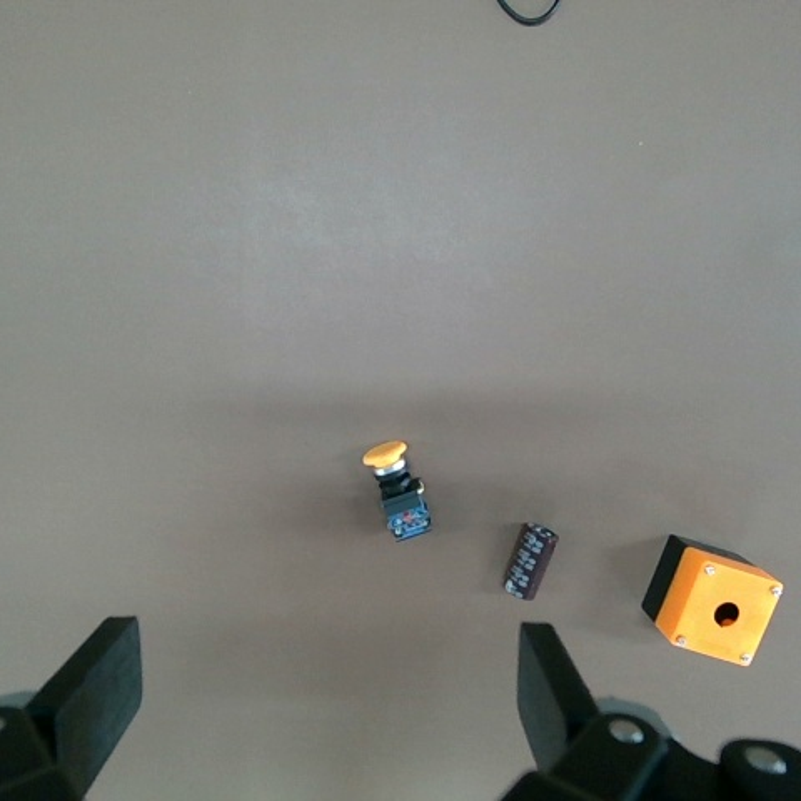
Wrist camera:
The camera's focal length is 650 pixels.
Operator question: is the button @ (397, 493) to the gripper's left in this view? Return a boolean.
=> false
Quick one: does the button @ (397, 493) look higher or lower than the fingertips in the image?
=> higher
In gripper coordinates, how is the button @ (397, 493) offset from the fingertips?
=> right by 1.2 inches, then down by 2.4 inches, then forward by 14.9 inches
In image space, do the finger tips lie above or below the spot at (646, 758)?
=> above
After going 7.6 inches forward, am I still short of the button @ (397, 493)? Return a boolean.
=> true
